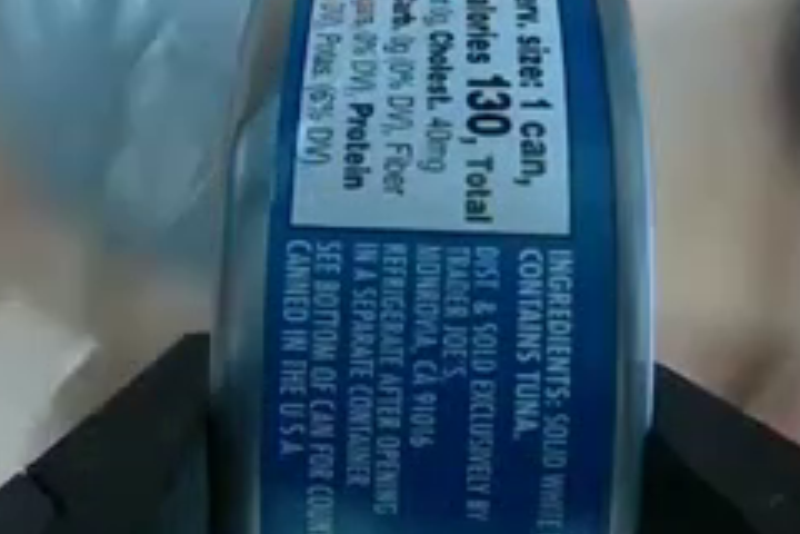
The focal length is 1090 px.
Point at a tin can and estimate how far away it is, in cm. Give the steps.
Position in the image: (431, 328)
Edges: (215, 337), (648, 337)
Size in the image = 648 - 215 = 433 px
Real size ~ 3.3 cm
Distance = focal length * real size / size in the image = 1090 * 3.3 / 433 = 8.3 cm
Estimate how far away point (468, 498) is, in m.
0.081
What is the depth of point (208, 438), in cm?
8.3
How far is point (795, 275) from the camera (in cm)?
27.2
